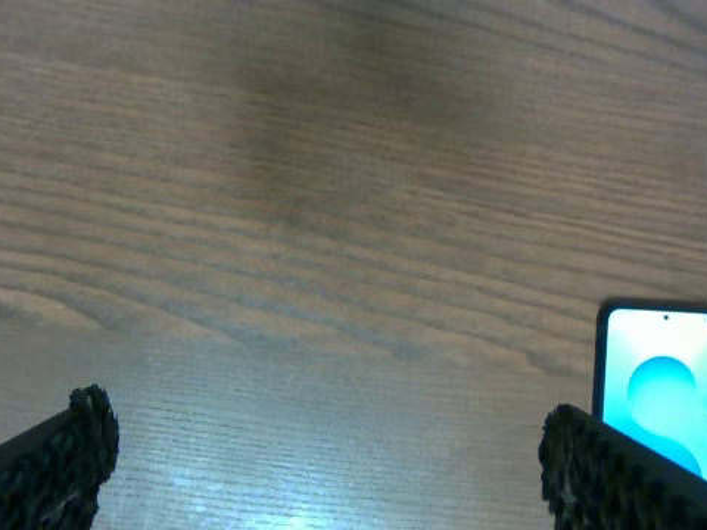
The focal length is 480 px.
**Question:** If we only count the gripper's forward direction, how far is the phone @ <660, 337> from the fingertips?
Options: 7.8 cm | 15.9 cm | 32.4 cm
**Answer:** 15.9 cm

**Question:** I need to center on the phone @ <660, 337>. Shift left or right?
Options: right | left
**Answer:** right

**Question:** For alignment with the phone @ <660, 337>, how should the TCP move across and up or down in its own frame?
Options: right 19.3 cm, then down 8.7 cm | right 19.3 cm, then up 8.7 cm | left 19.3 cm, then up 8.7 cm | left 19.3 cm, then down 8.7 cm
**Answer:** right 19.3 cm, then down 8.7 cm

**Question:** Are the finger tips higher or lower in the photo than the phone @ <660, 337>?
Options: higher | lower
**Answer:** lower

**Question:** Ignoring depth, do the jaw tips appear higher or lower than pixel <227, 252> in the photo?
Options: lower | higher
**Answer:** lower

